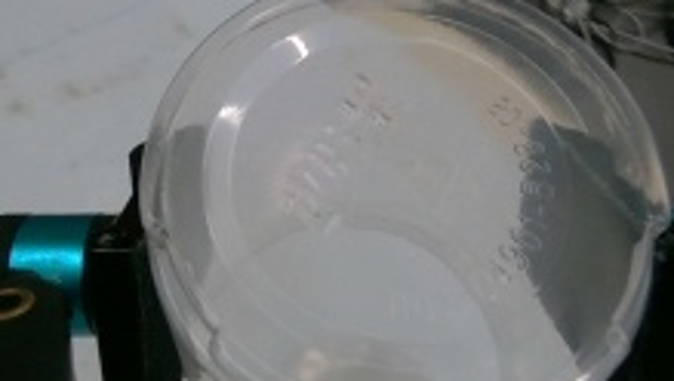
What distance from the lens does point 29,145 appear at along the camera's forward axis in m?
0.429

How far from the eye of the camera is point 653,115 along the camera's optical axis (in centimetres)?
139.9

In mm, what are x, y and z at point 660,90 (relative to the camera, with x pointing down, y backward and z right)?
(-213, -1438, 678)

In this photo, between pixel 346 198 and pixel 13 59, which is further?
pixel 13 59

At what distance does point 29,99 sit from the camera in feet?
1.473

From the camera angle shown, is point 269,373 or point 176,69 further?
point 176,69

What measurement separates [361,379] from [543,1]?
1.573 metres

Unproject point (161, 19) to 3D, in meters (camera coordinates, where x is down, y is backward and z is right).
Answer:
(-0.133, -0.506, -0.137)

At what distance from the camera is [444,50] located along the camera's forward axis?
0.108m

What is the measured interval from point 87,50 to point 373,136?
437 mm

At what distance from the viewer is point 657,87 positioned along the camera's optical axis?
144.0cm

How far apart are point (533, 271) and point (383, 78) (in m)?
0.037

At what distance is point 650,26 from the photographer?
1525mm

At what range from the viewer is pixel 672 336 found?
3.50 inches

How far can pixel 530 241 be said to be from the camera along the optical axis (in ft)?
0.304

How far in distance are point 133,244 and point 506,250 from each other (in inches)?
1.94

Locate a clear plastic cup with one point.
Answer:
[404,216]

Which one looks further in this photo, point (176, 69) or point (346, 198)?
point (176, 69)
